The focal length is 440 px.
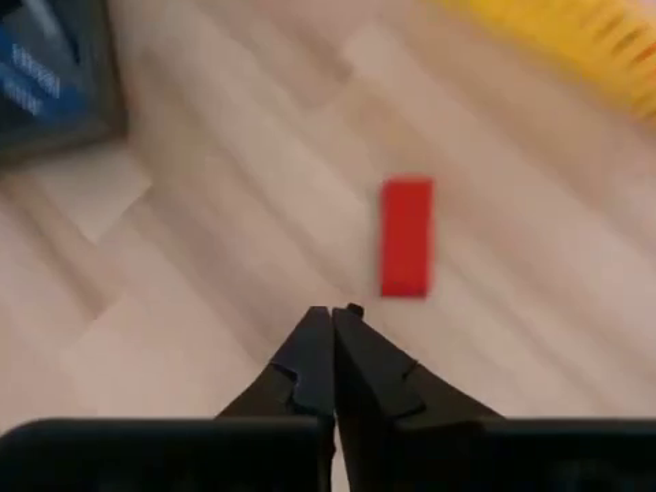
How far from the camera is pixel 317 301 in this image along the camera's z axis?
0.609ft

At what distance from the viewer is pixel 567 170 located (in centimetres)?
18.3

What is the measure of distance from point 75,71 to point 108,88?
3.2 centimetres

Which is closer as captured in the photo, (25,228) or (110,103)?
(110,103)

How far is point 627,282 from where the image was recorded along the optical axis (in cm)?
17.9

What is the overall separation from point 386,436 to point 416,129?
148 millimetres

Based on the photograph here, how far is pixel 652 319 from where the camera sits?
178 millimetres

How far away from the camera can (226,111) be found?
0.194m

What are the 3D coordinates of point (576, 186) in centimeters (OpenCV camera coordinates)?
(9.7, -2.3, 18.3)

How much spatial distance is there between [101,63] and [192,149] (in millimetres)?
49

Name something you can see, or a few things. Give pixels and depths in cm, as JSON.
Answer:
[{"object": "red eraser", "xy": [407, 235], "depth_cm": 18.0}]

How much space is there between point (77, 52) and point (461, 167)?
0.179 meters

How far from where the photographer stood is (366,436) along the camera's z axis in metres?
0.073

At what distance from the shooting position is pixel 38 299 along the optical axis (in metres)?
0.193

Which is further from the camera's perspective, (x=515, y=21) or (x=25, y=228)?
(x=25, y=228)

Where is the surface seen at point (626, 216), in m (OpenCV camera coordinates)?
(0.115, -0.011, 0.181)

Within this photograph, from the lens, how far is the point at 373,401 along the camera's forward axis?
68 millimetres
